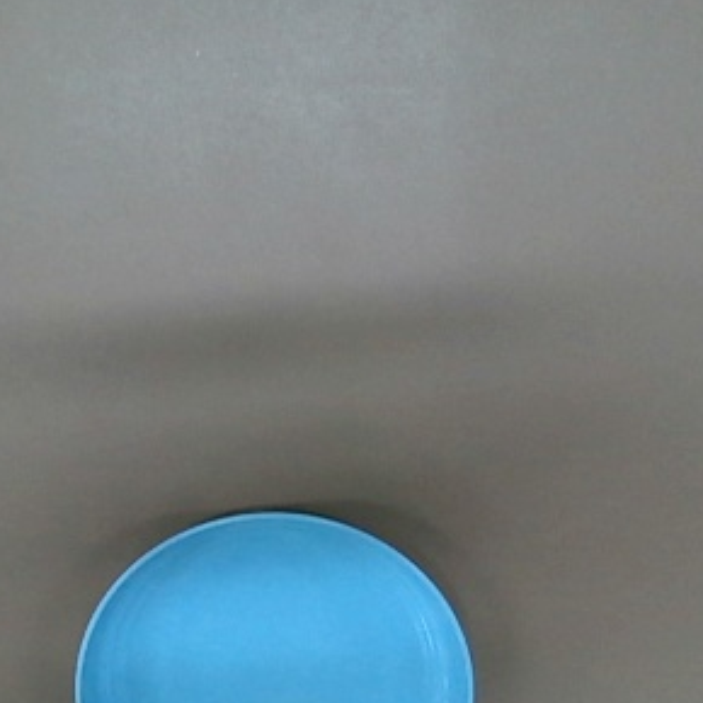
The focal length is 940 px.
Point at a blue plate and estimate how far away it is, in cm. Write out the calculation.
Pixel: (277, 682)
Edges: (76, 689), (471, 689)
Span in the image = 471 - 76 = 395 px
Physical span ≈ 19.7 cm
Depth = focal length · physical span / span in the image = 940 · 19.7 / 395 = 46.9 cm
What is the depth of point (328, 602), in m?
0.474
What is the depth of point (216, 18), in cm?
41.3
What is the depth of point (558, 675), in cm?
49.2
